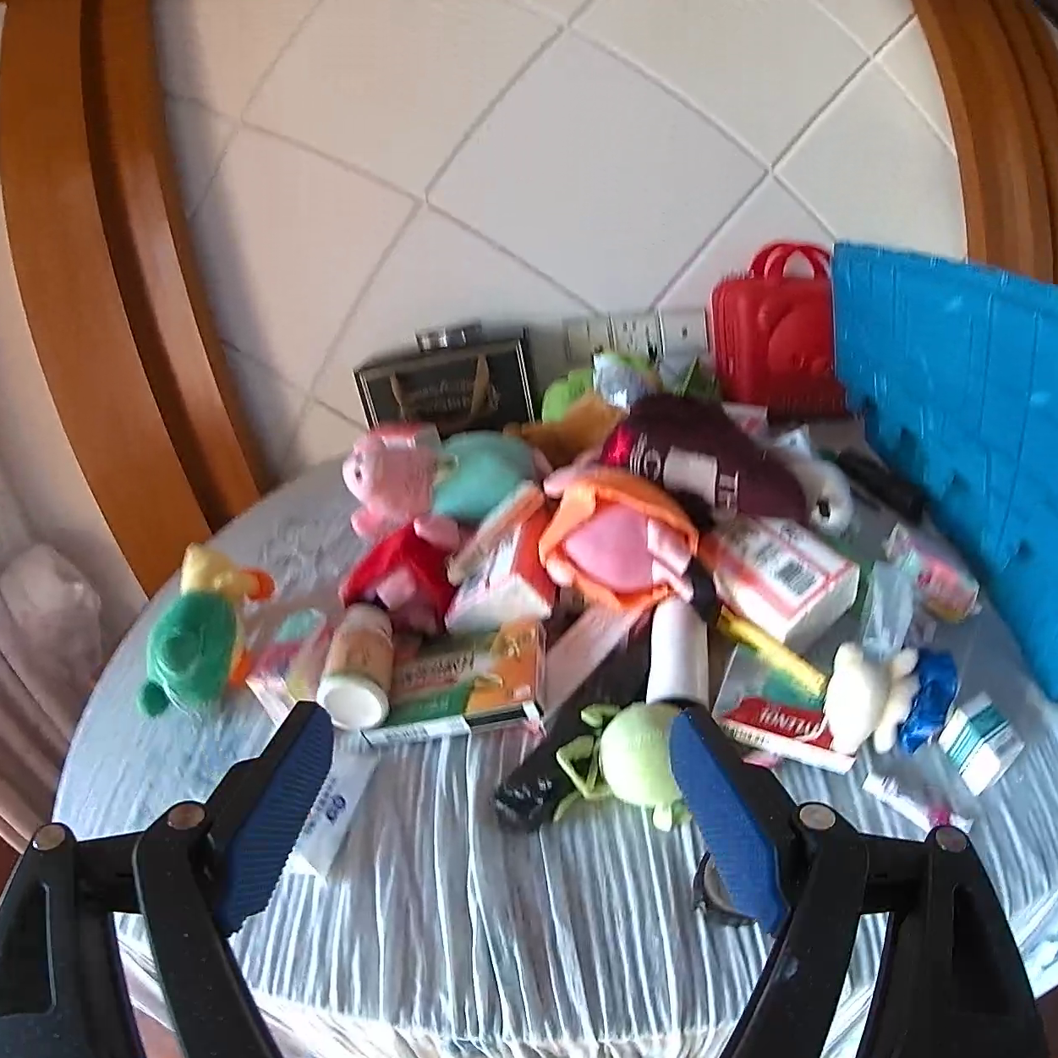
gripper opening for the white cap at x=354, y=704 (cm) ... 5.2
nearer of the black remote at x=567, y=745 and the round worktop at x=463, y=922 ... round worktop
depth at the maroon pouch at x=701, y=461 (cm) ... 36.6
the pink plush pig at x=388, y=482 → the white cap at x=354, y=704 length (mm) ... 191
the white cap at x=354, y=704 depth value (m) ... 0.357
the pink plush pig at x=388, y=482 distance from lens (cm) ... 43.9
